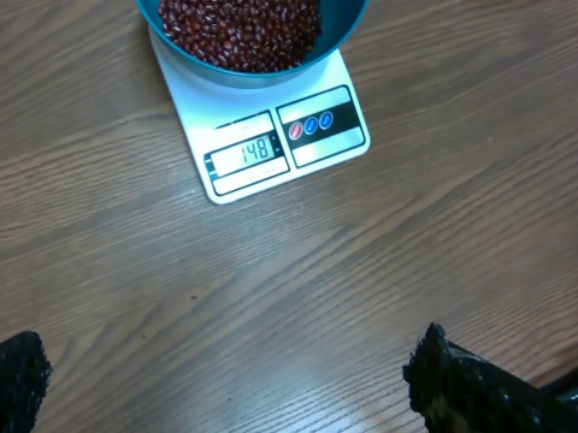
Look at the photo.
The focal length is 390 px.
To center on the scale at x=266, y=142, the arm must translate right.
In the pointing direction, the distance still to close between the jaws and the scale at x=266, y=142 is 10 inches.
